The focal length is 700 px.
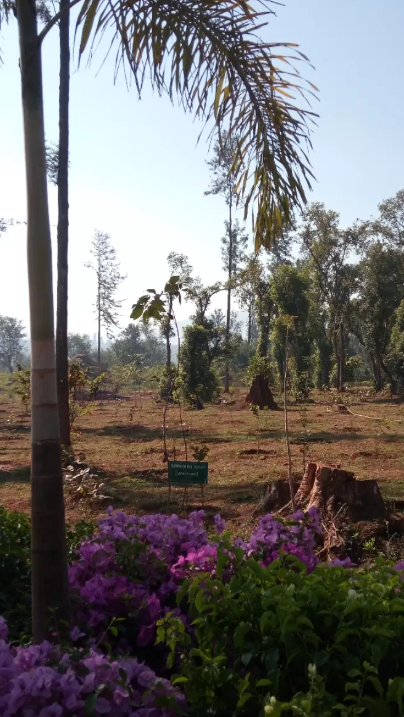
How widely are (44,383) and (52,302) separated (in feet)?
0.98

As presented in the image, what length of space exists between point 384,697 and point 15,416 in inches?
840

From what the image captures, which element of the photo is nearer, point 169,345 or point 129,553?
point 129,553

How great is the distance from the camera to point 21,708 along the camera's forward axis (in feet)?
5.63

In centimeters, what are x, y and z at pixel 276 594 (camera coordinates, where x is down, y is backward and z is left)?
(72, -211, -23)

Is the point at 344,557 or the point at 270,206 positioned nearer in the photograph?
the point at 270,206

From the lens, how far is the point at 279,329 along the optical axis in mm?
24786

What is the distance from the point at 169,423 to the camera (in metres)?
17.0

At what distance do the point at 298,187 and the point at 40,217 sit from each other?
1.17 metres

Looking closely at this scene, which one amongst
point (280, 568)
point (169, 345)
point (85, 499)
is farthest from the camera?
point (169, 345)

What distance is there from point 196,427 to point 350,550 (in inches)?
417

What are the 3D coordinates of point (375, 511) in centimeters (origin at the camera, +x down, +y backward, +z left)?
(120, -540, -136)

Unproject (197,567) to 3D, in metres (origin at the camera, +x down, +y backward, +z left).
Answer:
(0.82, -2.72, 0.02)

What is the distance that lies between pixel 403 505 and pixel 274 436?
661 centimetres

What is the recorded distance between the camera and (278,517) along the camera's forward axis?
316 cm

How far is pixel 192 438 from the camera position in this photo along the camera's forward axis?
1327 centimetres

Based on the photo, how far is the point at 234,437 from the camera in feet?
43.1

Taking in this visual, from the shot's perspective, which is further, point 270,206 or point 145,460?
point 145,460

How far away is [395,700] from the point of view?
1707mm

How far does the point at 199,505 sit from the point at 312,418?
32.5 ft

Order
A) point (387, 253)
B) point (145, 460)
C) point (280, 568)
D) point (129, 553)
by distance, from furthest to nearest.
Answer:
1. point (387, 253)
2. point (145, 460)
3. point (129, 553)
4. point (280, 568)

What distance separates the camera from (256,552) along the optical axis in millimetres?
2785

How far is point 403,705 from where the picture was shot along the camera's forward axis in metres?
1.73
